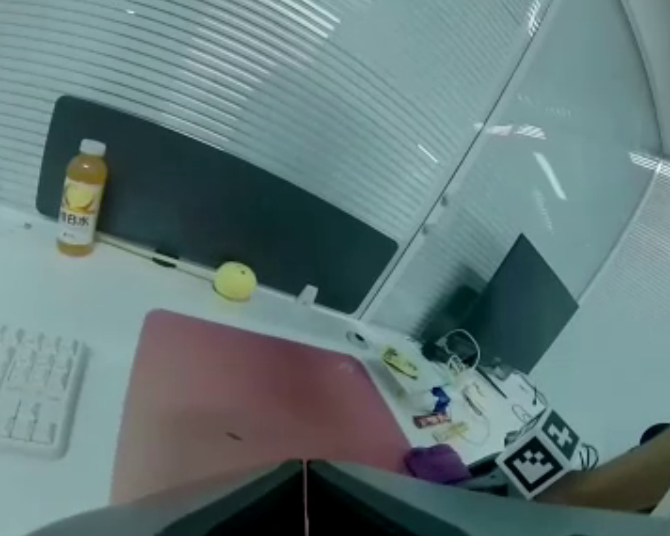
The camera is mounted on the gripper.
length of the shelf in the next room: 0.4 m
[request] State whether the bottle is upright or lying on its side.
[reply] Standing upright
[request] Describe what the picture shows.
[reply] A tilted view of a white desk with a pink mat, a white keyboard, a drink bottle, a round yellow object, a purple item, a dark monitor and some clutter, with a cube bearing black-and-white patterns near the right edge.
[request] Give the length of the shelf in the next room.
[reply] The shelf in the next room is 0.4 m long.
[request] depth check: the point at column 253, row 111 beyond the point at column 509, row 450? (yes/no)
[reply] yes
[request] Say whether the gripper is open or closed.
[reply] The gripper is closed.
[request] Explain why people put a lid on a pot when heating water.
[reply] A lid keeps the heat in, so the water boils faster.
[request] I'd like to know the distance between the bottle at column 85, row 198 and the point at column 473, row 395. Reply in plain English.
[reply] About 1048 mm apart.
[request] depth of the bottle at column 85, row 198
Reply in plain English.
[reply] The camera is 359 mm from the bottle at column 85, row 198.
